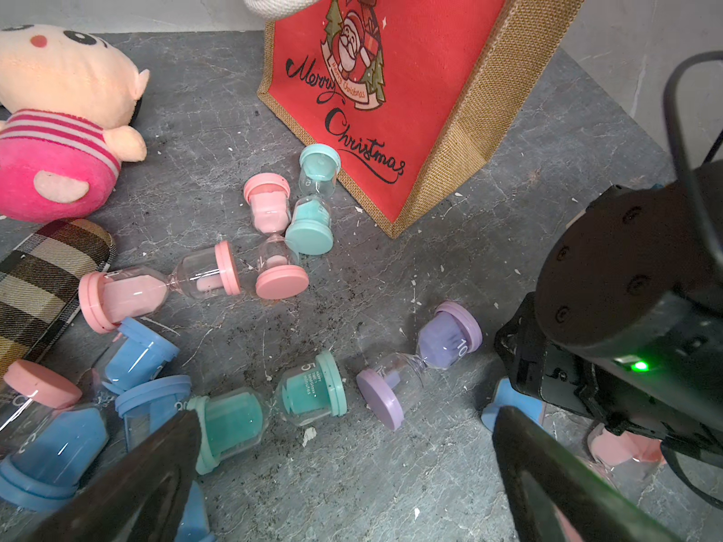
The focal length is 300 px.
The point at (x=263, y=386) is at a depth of 0.240 meters.
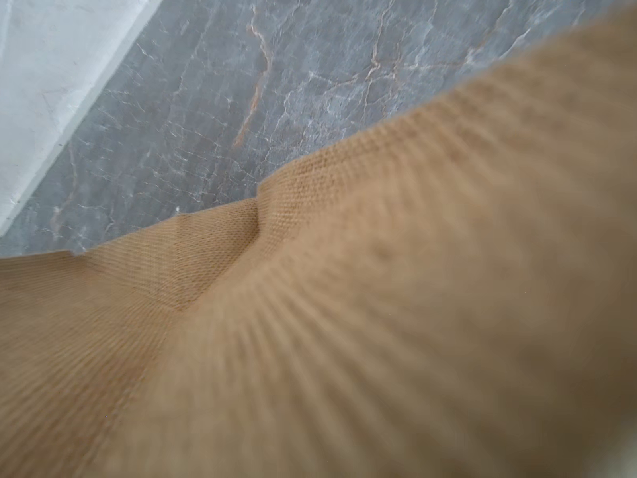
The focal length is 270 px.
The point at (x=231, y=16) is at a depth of 0.251 meters.
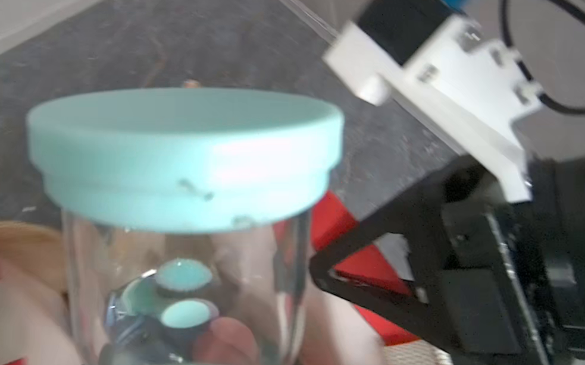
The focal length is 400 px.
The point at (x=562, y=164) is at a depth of 0.167 meters.
